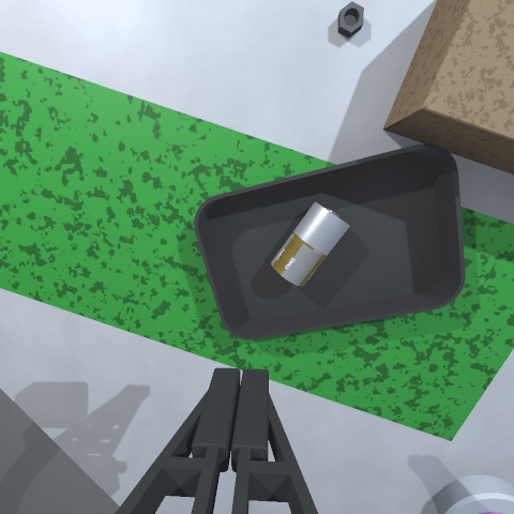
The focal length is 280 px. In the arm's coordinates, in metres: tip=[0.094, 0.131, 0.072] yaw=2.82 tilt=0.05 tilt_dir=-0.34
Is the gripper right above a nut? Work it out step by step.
Nut: pixel (353, 12)
Spot straight below the gripper: (265, 269)
Offset right in the picture ≈ 0.059 m
Offset up in the picture ≈ 0.192 m
Picture right, in the arm's axes = (cos(yaw), sin(yaw)) = (cos(2.82), sin(2.82)) = (-0.949, 0.316)
Picture up, in the arm's axes = (-sin(yaw), cos(yaw)) = (-0.316, -0.949)
Move = offset right * picture right + offset up * picture up = 0.059 * (-0.949, 0.316) + 0.192 * (-0.316, -0.949) = (-0.117, -0.164) m
New position = tip + move = (0.094, 0.131) + (-0.117, -0.164) = (-0.023, -0.033) m
Length of the move = sqrt((-0.117)^2 + (-0.164)^2) = 0.201 m
Lined up (within 0.02 m)? 0.201 >= 0.02, so no
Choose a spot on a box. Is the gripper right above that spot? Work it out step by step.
Box: pixel (510, 89)
Spot straight below the gripper: (265, 269)
Offset right in the picture ≈ 0.132 m
Offset up in the picture ≈ 0.125 m
Picture right, in the arm's axes = (cos(yaw), sin(yaw)) = (cos(2.82), sin(2.82)) = (-0.949, 0.316)
Picture up, in the arm's axes = (-sin(yaw), cos(yaw)) = (-0.316, -0.949)
Move = offset right * picture right + offset up * picture up = 0.132 * (-0.949, 0.316) + 0.125 * (-0.316, -0.949) = (-0.165, -0.077) m
New position = tip + move = (0.094, 0.131) + (-0.165, -0.077) = (-0.071, 0.054) m
Length of the move = sqrt((-0.165)^2 + (-0.077)^2) = 0.182 m
Lined up (within 0.02 m)? 0.182 >= 0.02, so no
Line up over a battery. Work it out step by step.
Battery: pixel (308, 244)
Spot straight below the gripper: (265, 269)
Offset right in the picture ≈ 0.034 m
Offset up in the picture ≈ 0.031 m
Picture right, in the arm's axes = (cos(yaw), sin(yaw)) = (cos(2.82), sin(2.82)) = (-0.949, 0.316)
Picture up, in the arm's axes = (-sin(yaw), cos(yaw)) = (-0.316, -0.949)
Move = offset right * picture right + offset up * picture up = 0.034 * (-0.949, 0.316) + 0.031 * (-0.316, -0.949) = (-0.042, -0.019) m
New position = tip + move = (0.094, 0.131) + (-0.042, -0.019) = (0.052, 0.112) m
Length of the move = sqrt((-0.042)^2 + (-0.019)^2) = 0.046 m
Lined up to begin with (within 0.02 m)? 0.046 >= 0.02, so no
